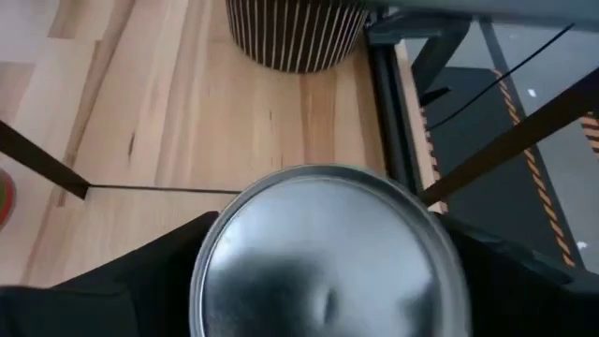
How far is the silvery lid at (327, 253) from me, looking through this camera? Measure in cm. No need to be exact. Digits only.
8
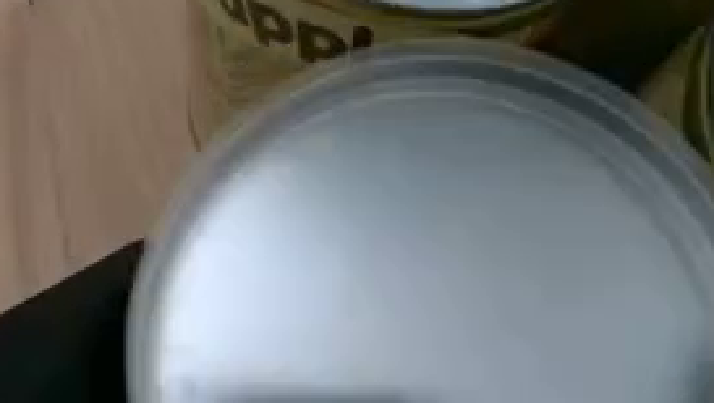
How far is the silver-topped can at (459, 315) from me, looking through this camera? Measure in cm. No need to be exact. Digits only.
8
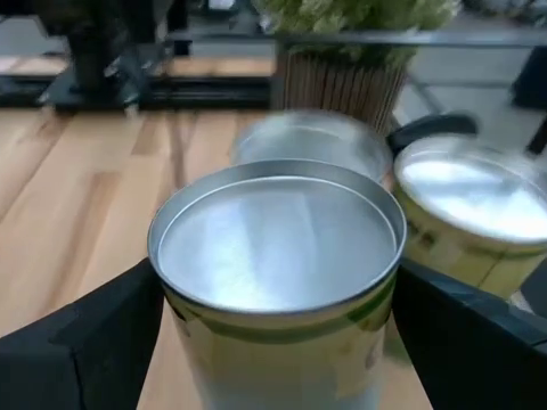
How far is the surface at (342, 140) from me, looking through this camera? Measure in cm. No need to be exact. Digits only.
19
